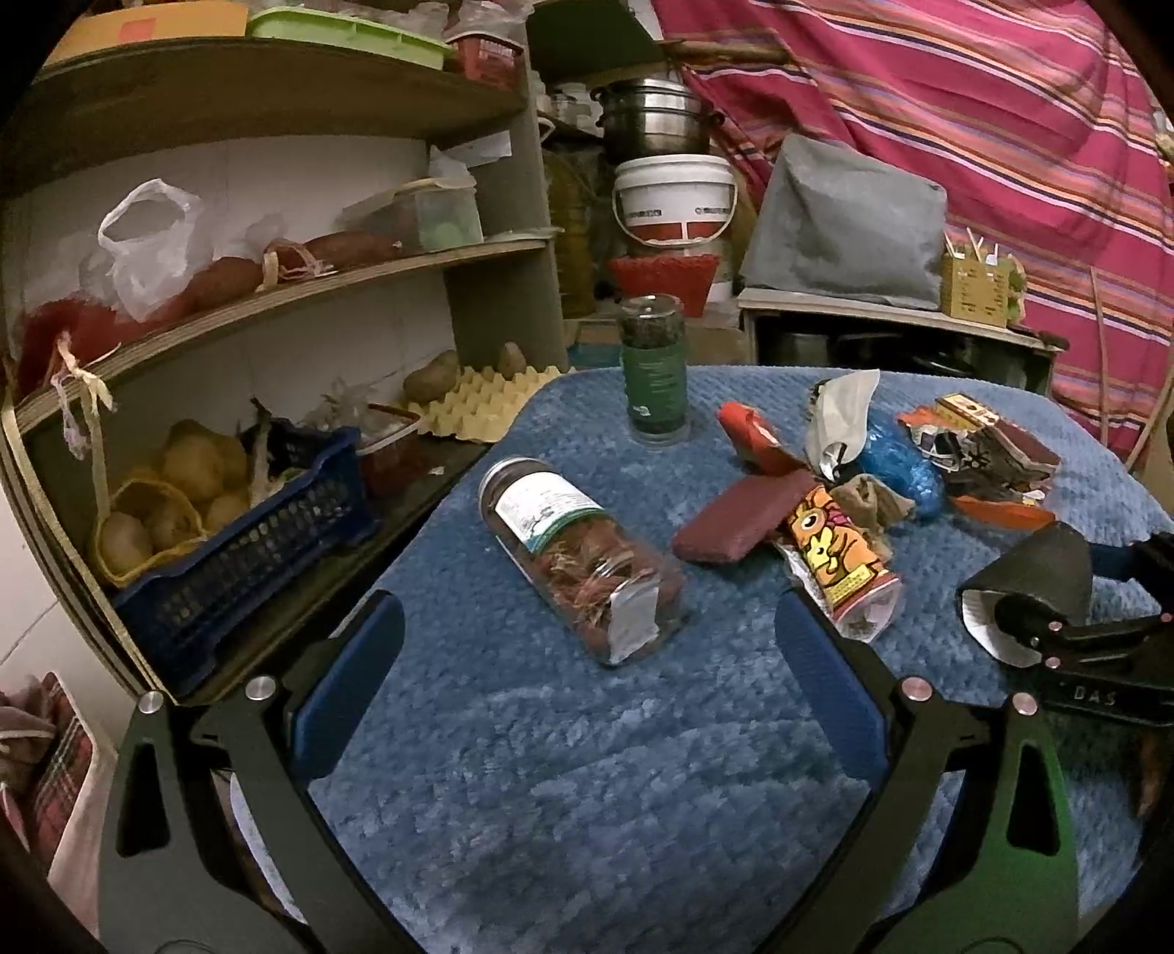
Prompt: Distance from camera: which is greater, the small jar located at (613,588) or the blue plastic wrapper? Tell me briefly.
Response: Farther: the blue plastic wrapper

Prompt: will need to grip the small jar located at (613,588), how wide is it
Tell me briefly.
Response: The small jar located at (613,588): about 0.054 meters.

